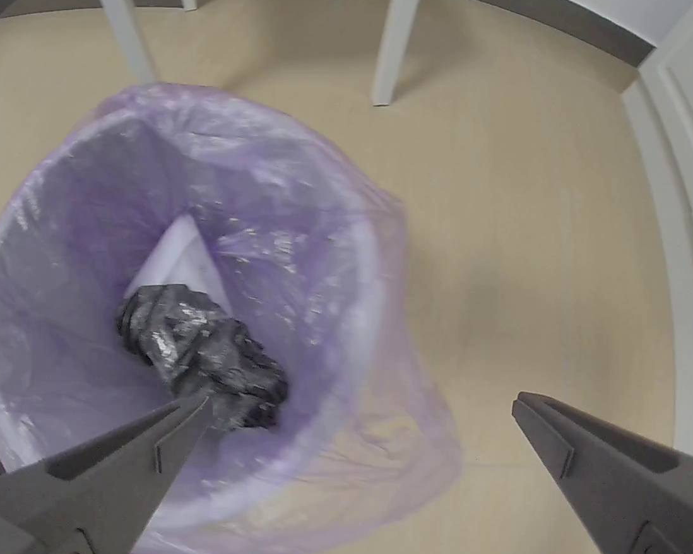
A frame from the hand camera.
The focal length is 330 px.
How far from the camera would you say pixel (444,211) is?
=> approx. 17.3 inches
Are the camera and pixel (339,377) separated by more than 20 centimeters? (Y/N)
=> N
